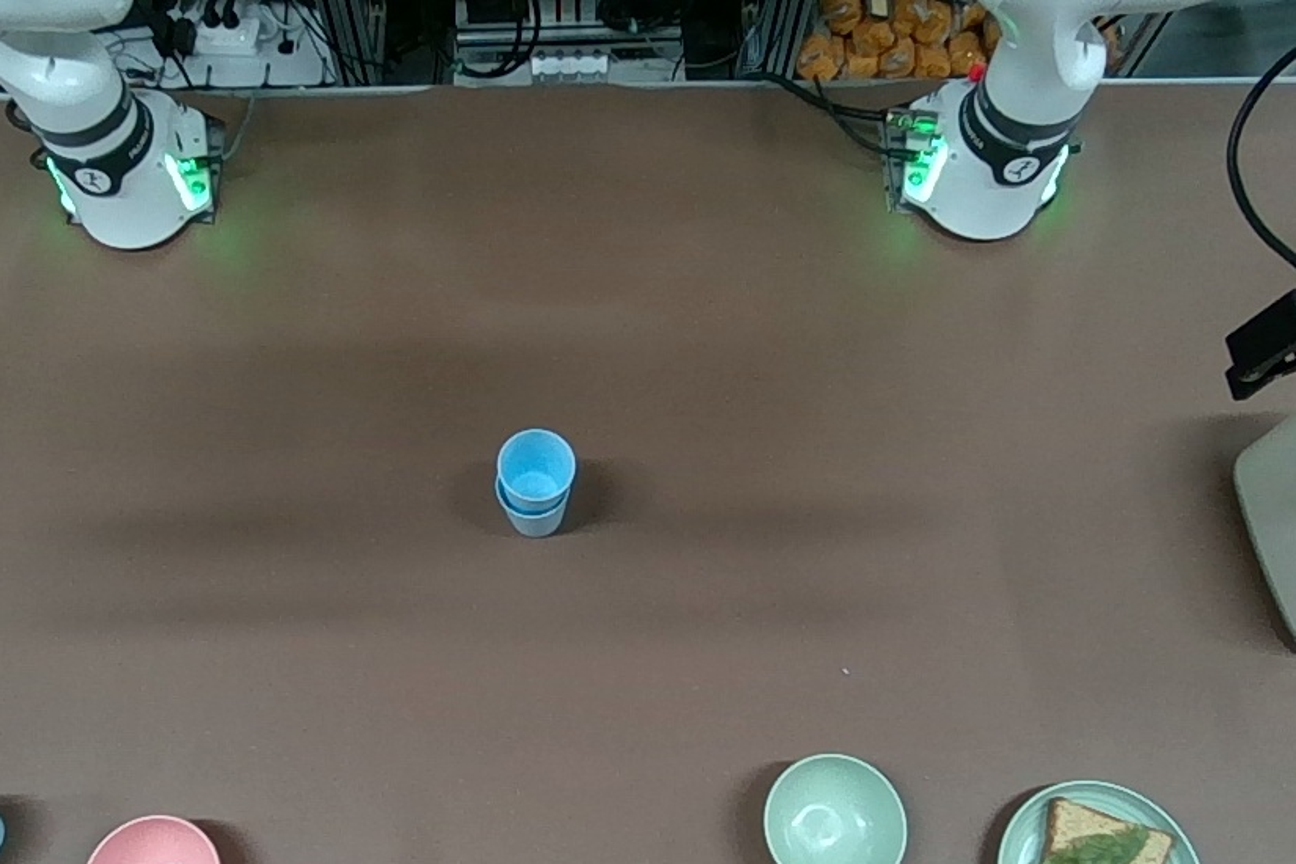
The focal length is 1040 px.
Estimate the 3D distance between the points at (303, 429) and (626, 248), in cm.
44.2
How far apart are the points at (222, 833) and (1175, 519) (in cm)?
106.3
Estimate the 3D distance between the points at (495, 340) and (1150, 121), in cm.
88.5
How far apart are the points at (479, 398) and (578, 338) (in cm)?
13.9
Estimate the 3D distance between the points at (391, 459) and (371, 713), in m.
0.293
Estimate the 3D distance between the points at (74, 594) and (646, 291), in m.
0.736
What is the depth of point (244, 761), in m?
1.060
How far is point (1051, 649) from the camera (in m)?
1.081
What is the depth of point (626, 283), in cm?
123.4
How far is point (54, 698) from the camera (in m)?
1.090
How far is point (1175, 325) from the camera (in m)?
1.215
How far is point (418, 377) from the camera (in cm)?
120.9
